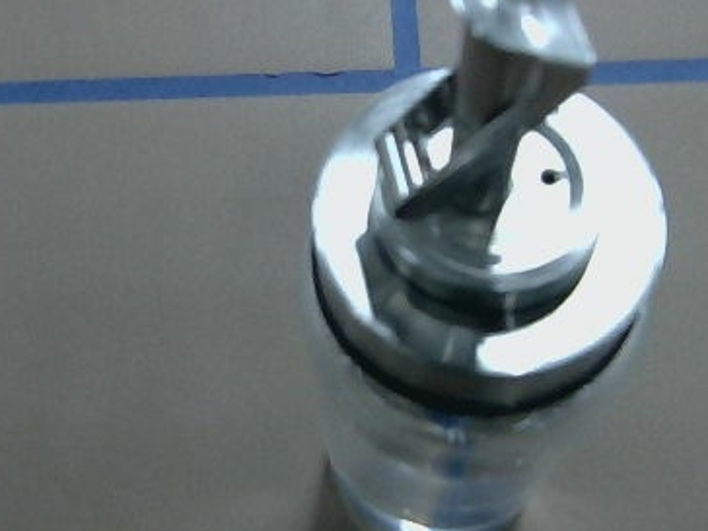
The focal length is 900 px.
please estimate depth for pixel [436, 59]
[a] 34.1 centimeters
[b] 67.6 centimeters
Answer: a
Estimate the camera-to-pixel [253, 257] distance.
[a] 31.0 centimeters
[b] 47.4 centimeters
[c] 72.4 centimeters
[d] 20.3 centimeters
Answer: a
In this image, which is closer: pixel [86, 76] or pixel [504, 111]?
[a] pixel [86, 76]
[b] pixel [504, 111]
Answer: b
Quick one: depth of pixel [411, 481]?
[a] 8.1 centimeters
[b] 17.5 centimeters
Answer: b
